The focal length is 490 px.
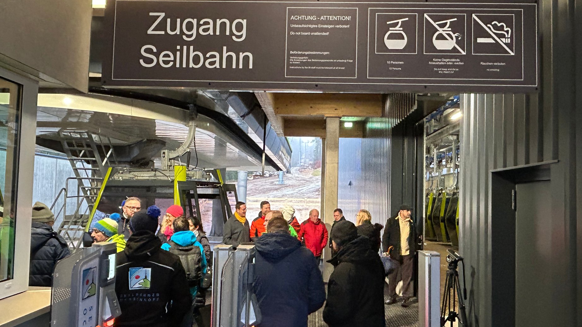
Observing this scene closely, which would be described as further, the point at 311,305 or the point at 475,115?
the point at 475,115

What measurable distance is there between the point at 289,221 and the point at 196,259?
11.9ft

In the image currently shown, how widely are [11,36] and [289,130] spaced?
11173 mm

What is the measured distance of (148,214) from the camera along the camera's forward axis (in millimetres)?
3293

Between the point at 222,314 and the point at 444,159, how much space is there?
5925 mm

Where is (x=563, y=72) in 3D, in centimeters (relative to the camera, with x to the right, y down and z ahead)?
(176, -58, 314)

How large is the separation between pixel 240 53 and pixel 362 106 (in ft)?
23.8

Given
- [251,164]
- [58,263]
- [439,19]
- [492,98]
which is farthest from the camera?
[251,164]

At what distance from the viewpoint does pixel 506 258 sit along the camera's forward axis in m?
4.28

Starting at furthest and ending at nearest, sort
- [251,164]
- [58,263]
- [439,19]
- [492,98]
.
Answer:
[251,164] → [492,98] → [439,19] → [58,263]

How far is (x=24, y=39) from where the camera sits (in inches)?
103

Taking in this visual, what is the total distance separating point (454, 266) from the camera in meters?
4.75

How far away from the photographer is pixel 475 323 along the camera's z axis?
4.61 m

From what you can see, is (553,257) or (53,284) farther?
(553,257)

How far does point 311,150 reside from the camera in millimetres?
46920

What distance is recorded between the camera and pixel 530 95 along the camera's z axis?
3.62 meters

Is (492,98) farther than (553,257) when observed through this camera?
Yes

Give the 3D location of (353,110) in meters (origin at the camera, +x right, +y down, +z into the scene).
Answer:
(1.27, -1.09, 9.95)

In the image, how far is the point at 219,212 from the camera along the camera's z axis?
12.1 metres

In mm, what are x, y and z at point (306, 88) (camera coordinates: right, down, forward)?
(92, -460, 2995)

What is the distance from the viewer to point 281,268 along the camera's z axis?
3.23 meters

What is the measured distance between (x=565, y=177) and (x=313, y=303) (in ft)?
5.94

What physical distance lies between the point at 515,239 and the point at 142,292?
313 centimetres
